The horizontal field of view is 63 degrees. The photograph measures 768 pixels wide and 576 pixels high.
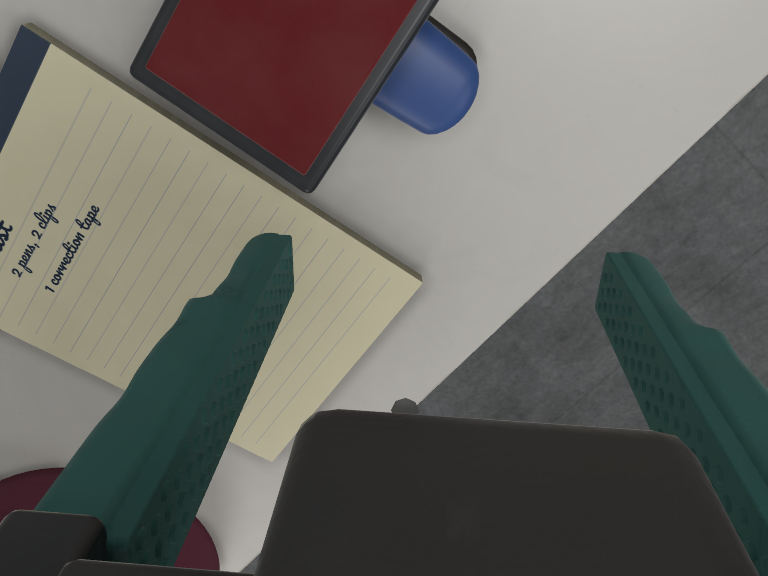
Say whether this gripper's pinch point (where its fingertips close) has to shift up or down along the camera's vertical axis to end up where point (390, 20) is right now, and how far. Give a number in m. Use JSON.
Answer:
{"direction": "up", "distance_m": 0.082}

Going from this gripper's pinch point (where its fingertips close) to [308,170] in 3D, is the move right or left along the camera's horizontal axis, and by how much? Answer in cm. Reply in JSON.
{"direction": "left", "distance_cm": 4.3}

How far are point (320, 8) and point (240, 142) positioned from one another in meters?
0.052

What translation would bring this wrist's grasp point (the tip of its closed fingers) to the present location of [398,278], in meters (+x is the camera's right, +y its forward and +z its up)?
(-0.009, 0.153, 0.000)

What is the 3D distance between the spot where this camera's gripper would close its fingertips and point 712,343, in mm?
68

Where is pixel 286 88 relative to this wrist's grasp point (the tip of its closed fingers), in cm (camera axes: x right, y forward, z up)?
(-4.9, 4.4, 6.3)

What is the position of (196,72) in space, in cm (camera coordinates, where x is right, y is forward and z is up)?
(-6.3, 21.1, 7.2)

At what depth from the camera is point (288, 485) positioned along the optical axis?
0.144 feet

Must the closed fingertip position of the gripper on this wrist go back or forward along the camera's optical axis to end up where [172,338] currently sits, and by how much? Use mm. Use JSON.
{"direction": "back", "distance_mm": 50}

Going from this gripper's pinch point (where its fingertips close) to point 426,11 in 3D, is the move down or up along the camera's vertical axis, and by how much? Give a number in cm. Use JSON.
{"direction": "up", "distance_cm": 8.6}

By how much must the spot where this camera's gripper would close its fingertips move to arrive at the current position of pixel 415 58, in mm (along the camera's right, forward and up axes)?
(-5, 56, 77)

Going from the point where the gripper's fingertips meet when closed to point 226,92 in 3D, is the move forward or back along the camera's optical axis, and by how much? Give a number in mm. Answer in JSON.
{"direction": "forward", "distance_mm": 45}

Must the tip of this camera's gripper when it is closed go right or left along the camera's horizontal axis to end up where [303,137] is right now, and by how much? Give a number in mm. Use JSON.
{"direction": "left", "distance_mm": 44}

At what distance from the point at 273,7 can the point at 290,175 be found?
55 millimetres

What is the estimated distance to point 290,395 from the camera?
354 mm

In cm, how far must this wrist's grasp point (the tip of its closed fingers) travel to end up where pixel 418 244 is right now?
15.6

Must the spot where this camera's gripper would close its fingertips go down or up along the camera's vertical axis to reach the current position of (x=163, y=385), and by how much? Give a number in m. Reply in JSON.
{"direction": "down", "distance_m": 0.021}

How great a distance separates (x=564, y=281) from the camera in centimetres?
116.9

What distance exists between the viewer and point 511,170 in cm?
30.6

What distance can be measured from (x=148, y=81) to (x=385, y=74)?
81 mm
